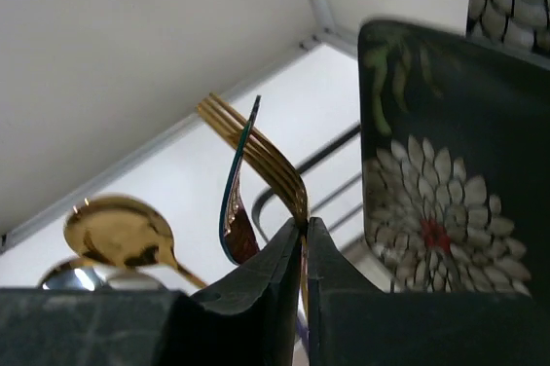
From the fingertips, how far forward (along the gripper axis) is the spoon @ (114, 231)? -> around 16 mm
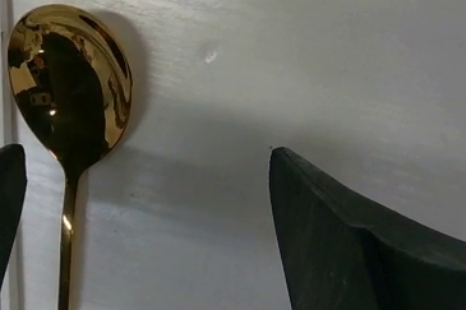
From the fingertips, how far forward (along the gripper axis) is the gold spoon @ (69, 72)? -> around 14 mm
